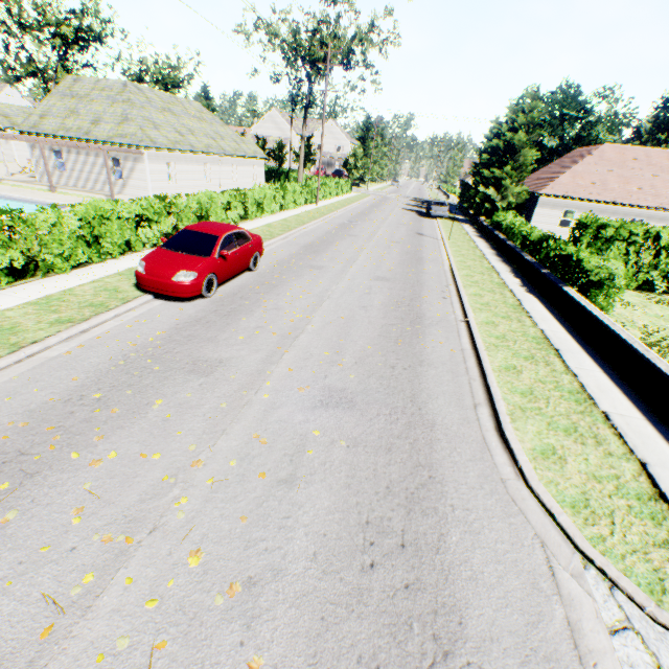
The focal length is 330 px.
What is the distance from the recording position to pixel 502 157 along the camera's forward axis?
2941 cm

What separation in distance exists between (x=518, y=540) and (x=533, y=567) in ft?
0.97

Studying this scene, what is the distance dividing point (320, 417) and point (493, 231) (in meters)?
22.9

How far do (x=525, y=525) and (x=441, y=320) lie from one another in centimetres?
658

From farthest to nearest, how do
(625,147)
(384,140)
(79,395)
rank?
(384,140) > (625,147) > (79,395)

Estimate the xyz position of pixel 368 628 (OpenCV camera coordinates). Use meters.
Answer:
(0.32, 2.77, 3.15)

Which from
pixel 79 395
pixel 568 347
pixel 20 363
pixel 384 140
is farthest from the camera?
pixel 384 140

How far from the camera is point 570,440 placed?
572 cm

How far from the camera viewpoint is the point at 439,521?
13.8 feet

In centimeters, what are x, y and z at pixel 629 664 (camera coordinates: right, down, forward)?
(276, 308, 313)

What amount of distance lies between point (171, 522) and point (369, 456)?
8.88ft

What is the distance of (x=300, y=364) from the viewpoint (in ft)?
23.4

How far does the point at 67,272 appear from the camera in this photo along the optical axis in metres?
9.84

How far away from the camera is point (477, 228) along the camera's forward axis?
2941cm

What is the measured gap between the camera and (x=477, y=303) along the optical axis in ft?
37.8

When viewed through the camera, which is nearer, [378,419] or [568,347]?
[378,419]

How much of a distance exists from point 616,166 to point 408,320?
31.2m

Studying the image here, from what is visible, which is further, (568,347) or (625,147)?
(625,147)

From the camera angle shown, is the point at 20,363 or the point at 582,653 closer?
the point at 582,653

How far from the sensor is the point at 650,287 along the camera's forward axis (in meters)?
15.4

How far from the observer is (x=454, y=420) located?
604 centimetres

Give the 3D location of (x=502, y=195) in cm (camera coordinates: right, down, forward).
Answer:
(1482, -1223, 2955)

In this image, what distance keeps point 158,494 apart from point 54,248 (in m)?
9.12
